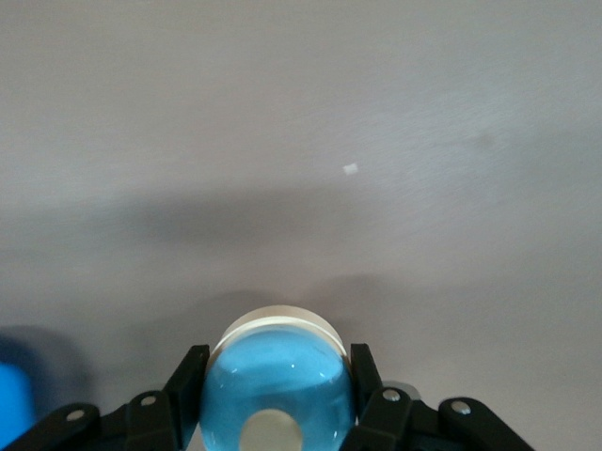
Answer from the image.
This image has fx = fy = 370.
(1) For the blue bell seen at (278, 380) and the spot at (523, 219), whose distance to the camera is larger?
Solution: The spot at (523, 219) sits farther back.
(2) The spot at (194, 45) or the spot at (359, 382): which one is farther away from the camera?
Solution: Probably the spot at (194, 45).
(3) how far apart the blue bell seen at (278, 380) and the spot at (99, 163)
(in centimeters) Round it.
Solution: About 15 cm, straight-line.
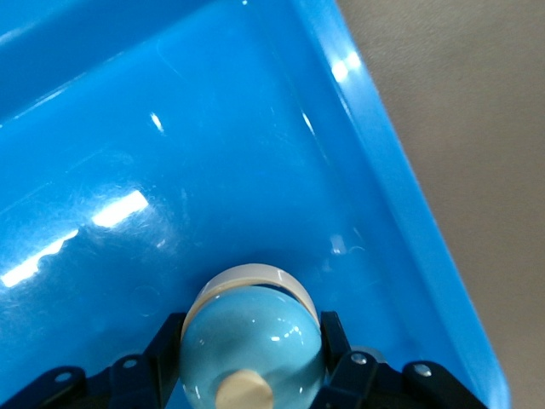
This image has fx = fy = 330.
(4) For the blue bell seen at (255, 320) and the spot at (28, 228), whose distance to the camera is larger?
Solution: The spot at (28, 228) sits farther back.
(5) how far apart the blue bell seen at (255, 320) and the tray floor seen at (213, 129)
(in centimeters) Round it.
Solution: About 9 cm, straight-line.
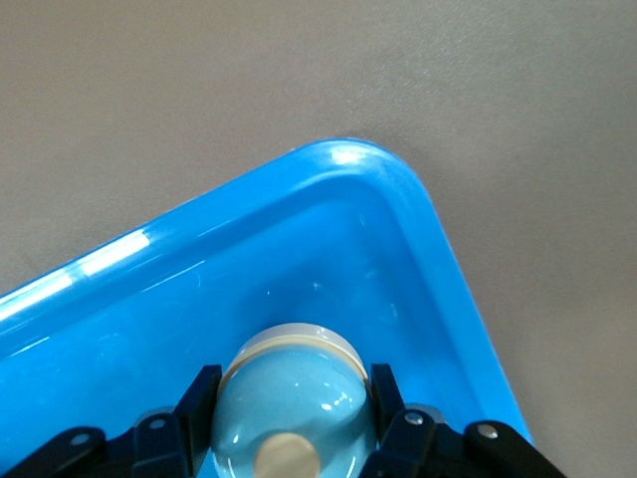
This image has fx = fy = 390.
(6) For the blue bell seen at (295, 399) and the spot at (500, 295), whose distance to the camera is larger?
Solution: The spot at (500, 295) sits farther back.
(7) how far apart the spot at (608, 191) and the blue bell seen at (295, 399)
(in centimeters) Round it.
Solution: About 17 cm, straight-line.
